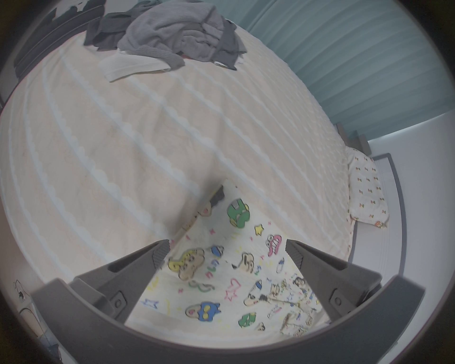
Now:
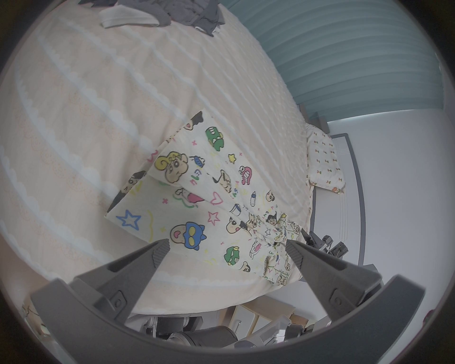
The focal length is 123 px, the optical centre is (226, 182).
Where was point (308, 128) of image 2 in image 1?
[349, 152]
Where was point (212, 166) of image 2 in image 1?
[232, 251]
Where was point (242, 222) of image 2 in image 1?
[262, 295]
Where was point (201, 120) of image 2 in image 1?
[222, 197]
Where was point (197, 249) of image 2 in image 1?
[210, 320]
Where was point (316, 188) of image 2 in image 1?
[357, 222]
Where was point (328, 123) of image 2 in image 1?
[368, 142]
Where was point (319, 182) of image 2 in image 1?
[361, 216]
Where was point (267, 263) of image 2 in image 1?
[286, 319]
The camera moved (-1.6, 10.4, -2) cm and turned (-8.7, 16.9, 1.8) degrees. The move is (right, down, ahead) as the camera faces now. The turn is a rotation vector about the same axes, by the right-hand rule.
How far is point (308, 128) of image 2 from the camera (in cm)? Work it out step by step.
Match in image 1: (349, 152)
Lens distortion: too large to triangulate
Depth by eye ≈ 99.1 cm
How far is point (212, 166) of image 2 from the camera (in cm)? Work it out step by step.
Match in image 1: (232, 251)
Lens distortion: too large to triangulate
Depth by eye ≈ 19.9 cm
